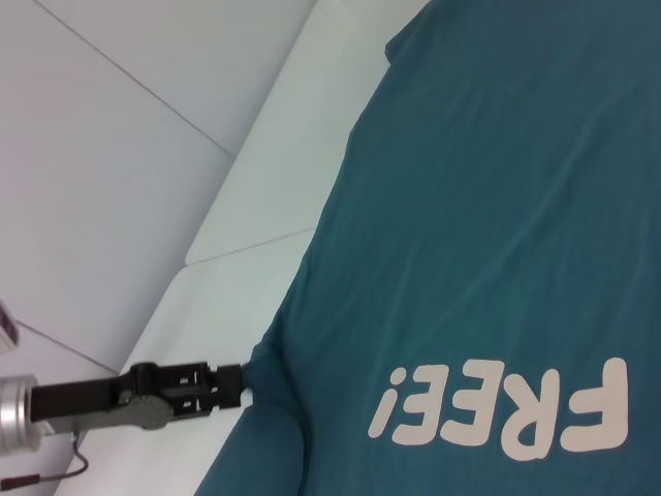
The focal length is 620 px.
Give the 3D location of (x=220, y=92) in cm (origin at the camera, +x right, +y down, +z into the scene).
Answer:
(-18.7, -25.4, 101.2)

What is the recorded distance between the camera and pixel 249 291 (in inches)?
26.94

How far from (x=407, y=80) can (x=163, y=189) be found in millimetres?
433

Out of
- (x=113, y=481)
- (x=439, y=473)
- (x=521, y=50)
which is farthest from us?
(x=113, y=481)

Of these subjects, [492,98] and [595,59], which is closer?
[595,59]

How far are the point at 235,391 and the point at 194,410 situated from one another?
3.4 centimetres

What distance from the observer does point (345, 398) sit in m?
0.457

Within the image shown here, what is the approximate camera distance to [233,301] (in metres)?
0.700

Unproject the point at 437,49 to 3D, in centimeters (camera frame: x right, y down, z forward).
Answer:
(10.5, -21.0, 65.8)

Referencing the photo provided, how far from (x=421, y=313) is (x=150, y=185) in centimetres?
59.5

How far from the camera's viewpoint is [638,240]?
1.137 feet

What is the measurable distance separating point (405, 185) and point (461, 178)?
2.71 inches

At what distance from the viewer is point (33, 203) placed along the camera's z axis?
2.691 feet

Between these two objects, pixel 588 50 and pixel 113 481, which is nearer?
pixel 588 50

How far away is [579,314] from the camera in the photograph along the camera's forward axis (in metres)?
0.348

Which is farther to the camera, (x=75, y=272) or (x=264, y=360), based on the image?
(x=75, y=272)

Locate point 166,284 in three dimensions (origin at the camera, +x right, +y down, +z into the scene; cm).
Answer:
(-24.9, 5.1, 91.9)

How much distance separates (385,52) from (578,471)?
55.9 centimetres

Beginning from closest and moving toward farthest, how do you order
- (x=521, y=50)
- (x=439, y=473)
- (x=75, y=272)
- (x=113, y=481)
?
(x=439, y=473), (x=521, y=50), (x=113, y=481), (x=75, y=272)

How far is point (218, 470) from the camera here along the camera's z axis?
0.512 m

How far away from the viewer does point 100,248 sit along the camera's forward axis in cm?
86.9

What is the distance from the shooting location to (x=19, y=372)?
802 mm

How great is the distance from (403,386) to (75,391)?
0.231 m
